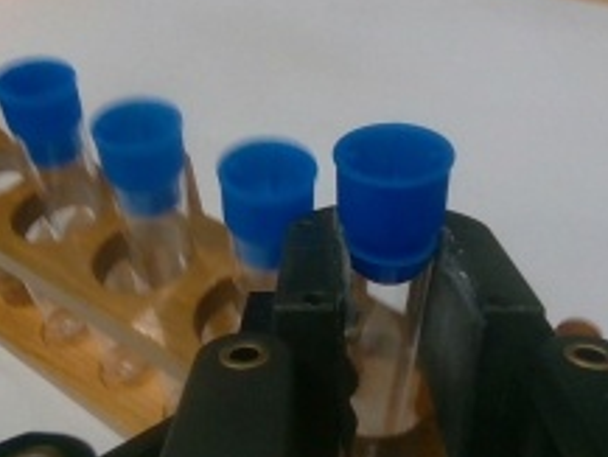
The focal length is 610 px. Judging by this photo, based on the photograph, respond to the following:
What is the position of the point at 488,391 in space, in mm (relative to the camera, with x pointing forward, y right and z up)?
(76, 23, -20)

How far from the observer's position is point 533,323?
0.073 m

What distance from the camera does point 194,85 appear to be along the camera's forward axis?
34.7 centimetres

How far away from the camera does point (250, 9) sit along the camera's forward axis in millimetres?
410

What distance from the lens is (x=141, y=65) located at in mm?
366

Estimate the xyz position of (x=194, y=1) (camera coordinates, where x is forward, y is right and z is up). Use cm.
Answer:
(42.4, -7.6, 15.8)

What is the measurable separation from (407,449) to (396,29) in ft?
1.073

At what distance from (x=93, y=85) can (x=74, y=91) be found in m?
0.245

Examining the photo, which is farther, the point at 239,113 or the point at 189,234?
the point at 239,113

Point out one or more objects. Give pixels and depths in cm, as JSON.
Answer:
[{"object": "blue-capped tube", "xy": [390, 273], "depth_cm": 8.2}]

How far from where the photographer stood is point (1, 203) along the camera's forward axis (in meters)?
0.153

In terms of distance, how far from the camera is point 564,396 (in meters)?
0.063

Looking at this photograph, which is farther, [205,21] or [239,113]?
[205,21]

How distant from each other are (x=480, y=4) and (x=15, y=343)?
0.335 m

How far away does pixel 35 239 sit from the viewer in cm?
14.9

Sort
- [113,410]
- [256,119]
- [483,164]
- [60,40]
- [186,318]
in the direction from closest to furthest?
[186,318] → [113,410] → [483,164] → [256,119] → [60,40]

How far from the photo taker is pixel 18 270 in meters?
0.143

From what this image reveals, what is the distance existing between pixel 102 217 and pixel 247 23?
0.918ft
